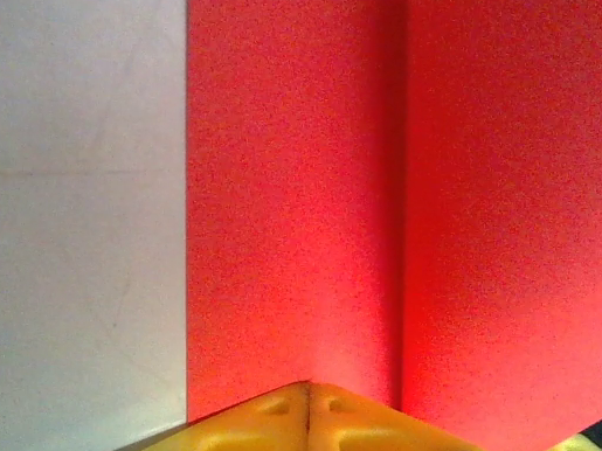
Pixel (402, 431) sits 7.0 cm from the camera.
In the real scene, pixel (237, 269) and the red paper located at (295, 189) are separated by 1.5 cm, point to point.
Relative to the camera, the red paper located at (295, 189) sits at a depth of 7.0 cm.
